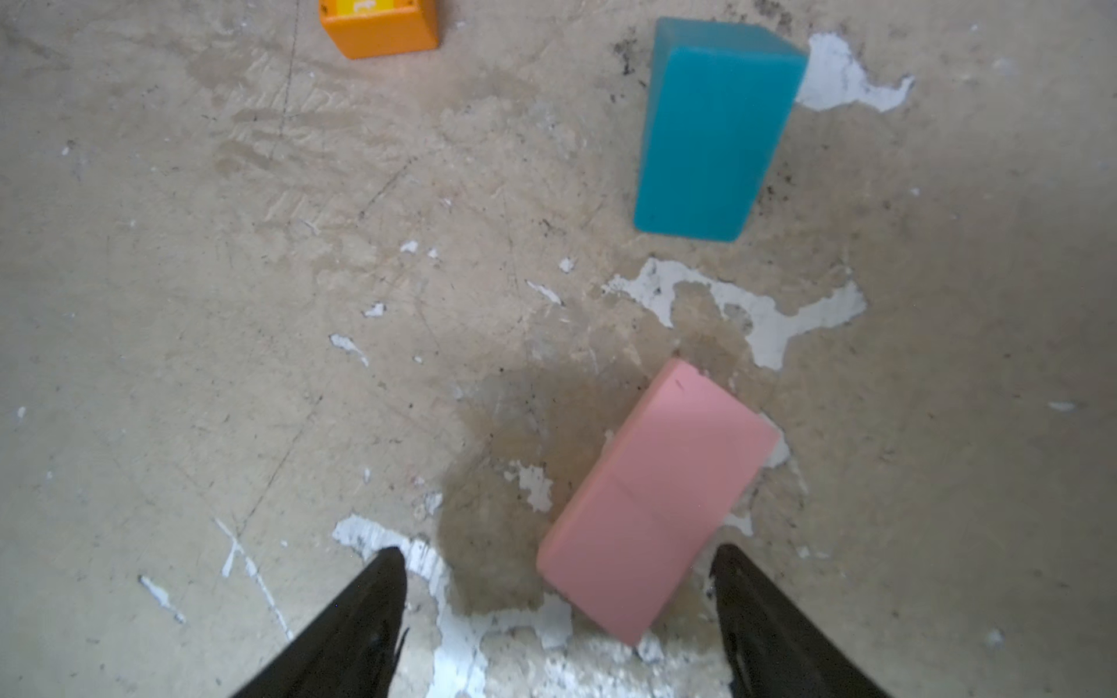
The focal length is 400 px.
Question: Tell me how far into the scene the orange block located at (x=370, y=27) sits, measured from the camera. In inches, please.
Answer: 4

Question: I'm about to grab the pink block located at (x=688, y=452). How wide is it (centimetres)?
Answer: 3

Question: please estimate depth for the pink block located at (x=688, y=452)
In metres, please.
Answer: 0.09

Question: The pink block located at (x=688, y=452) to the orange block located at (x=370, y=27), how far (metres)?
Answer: 0.13

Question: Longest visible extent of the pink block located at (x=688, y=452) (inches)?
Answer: 2

